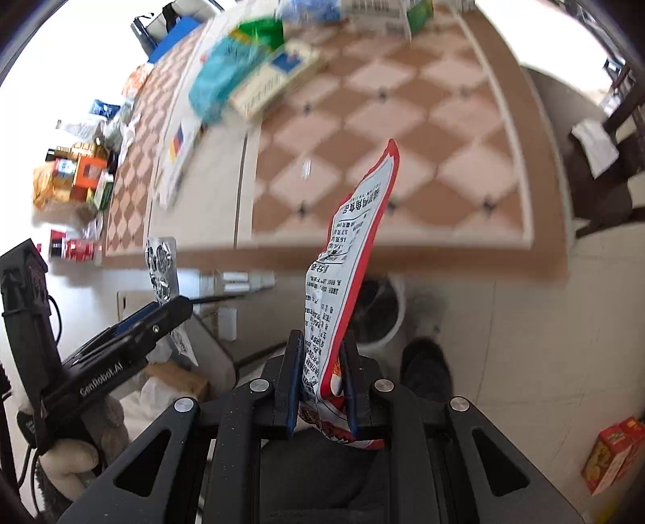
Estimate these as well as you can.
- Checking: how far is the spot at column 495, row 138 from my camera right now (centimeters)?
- 13.4 cm from the camera.
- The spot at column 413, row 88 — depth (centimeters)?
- The camera is 15.7 cm from the spot at column 413, row 88.
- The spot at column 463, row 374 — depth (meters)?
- 0.756 m.
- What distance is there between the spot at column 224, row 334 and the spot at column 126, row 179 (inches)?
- Roughly 38.1 in.
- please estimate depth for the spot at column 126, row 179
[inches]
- It's about 14.5 in away.
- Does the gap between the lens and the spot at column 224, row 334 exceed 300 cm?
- No.
